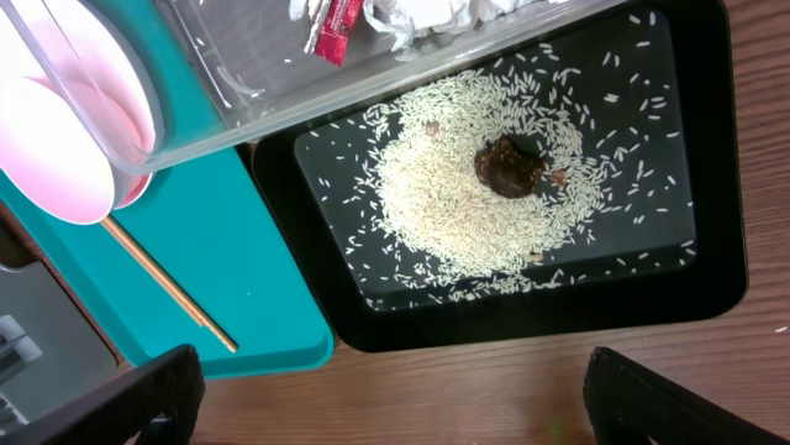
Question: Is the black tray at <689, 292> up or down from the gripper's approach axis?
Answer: down

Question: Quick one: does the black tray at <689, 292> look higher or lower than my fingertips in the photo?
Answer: higher

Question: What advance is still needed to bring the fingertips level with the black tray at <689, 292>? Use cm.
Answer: 14.0 centimeters

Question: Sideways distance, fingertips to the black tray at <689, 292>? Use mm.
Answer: 188 millimeters right

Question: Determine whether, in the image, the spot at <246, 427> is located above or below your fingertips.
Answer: below

